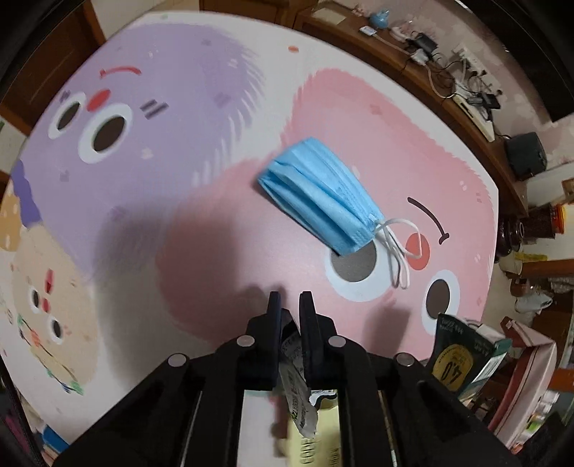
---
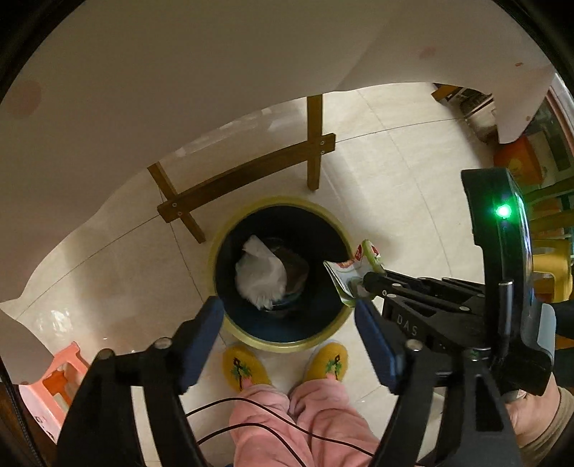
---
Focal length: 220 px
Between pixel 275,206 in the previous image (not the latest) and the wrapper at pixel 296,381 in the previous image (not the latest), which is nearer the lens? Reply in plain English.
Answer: The wrapper at pixel 296,381 in the previous image (not the latest), by the look of it.
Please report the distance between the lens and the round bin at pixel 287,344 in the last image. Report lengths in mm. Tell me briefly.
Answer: Its depth is about 305 millimetres.
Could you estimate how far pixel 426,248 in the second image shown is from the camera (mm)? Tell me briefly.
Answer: Somewhere near 625 millimetres.
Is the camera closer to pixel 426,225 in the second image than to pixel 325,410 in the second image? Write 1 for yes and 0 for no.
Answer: 0
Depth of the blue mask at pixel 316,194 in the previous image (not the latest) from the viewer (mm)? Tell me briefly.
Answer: About 132 millimetres.
